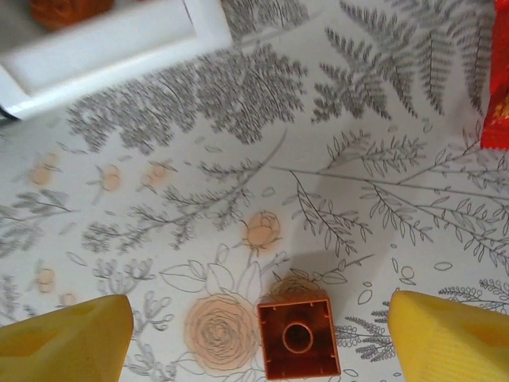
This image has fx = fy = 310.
<question>Where's the small orange-brown plastic brick relative to you, gripper frame, all three ways?</question>
<answer>right: 0.017 metres / down: 0.044 metres / forward: 0.026 metres</answer>
